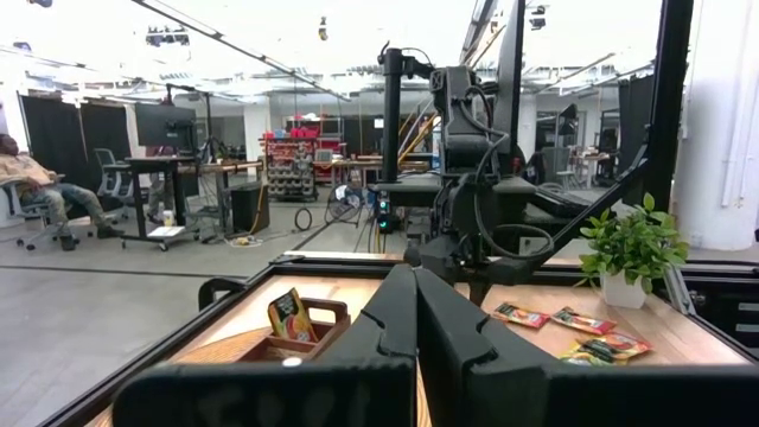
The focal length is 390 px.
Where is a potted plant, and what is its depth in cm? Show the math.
Position in the image: (636, 243)
Edges: (600, 278), (664, 212)
Size in pixels = √((664 - 600)² + (278 - 212)²) = 92 px
True size ≈ 13.9 cm
Depth = focal length · true size / size in pixels = 390 · 13.9 / 92 = 58.9 cm
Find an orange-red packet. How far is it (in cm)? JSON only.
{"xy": [567, 318], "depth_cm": 58.1}
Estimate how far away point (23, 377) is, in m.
1.711
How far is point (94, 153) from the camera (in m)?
3.874
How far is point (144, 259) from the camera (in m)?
3.200
